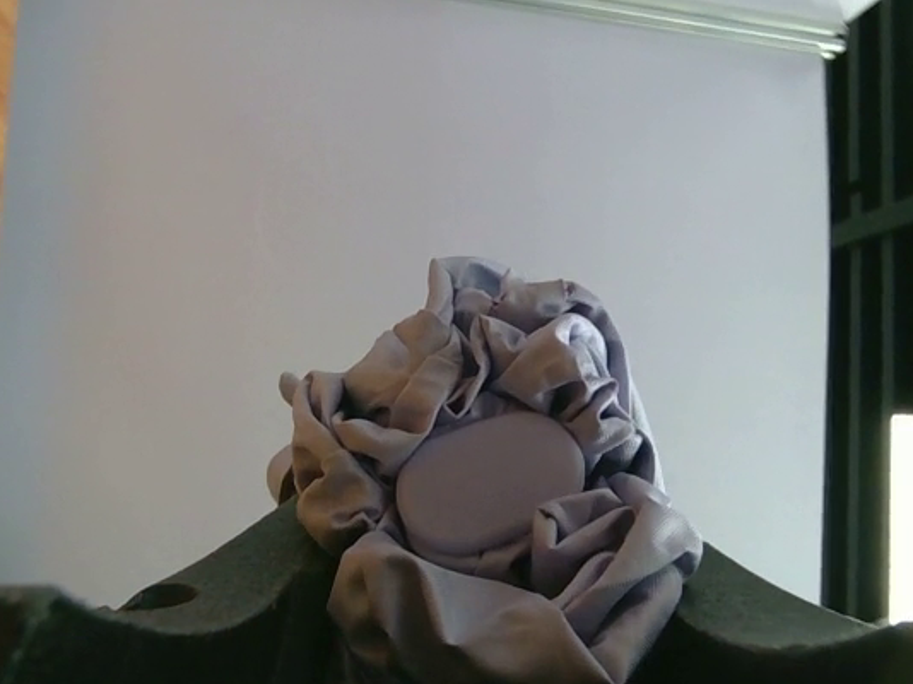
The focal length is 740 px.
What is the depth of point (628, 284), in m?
0.87
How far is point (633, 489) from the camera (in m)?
0.10
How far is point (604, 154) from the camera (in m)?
0.88
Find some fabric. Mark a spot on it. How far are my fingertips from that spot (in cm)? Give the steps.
Where the fingertips would meet: at (474, 442), depth: about 14.9 cm
Fabric: at (506, 609), depth: about 8.1 cm
Forward = object depth - fingertip depth = 8.1 - 14.9 = -6.8 cm
Right of the fingertips: about 0.4 cm
Down from the fingertips: about 1.1 cm
Distance = sqrt(forward^2 + right^2 + down^2) = sqrt((-6.8)^2 + 0.4^2 + 1.1^2) = 6.9 cm
